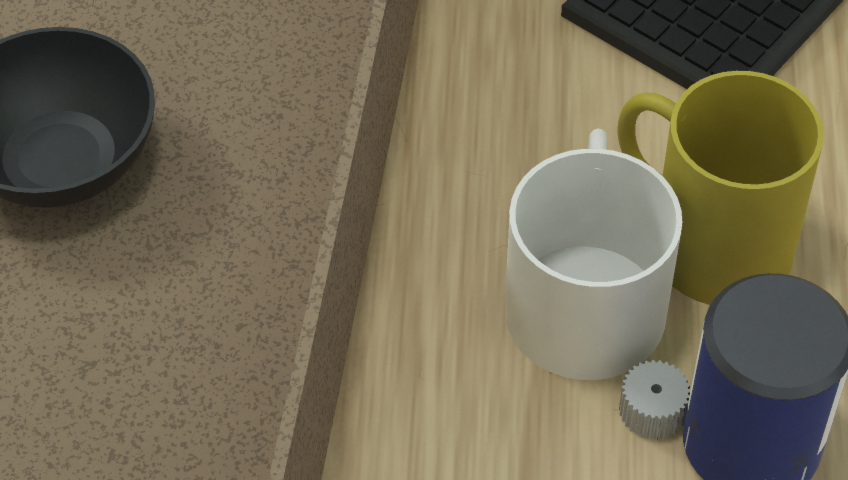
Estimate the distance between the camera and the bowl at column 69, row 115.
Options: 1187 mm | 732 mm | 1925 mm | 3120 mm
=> 1187 mm
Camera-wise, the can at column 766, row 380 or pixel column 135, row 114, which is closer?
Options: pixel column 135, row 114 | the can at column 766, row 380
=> the can at column 766, row 380
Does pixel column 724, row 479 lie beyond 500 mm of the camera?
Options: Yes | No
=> Yes
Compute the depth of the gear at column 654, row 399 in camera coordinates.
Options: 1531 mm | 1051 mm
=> 1051 mm
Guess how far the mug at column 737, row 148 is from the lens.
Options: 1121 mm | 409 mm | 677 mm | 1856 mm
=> 1121 mm
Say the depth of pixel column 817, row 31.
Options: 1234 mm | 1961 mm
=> 1234 mm
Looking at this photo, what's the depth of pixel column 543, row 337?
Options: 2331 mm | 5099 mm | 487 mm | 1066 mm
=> 1066 mm
